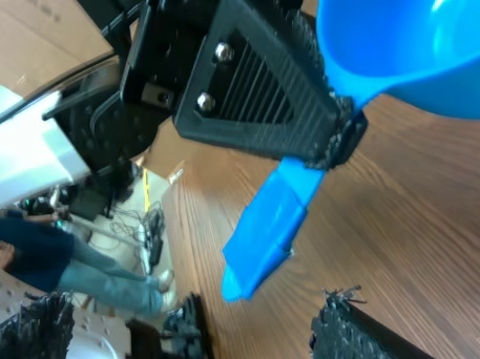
Needed: the hand-frame displacement taking the fingertips to the blue bowl at <419, 50>. Answer in cm. Round it. Format: JSON Positive means left and down and forward.
=> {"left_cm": -8, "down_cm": -7, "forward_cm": 5}
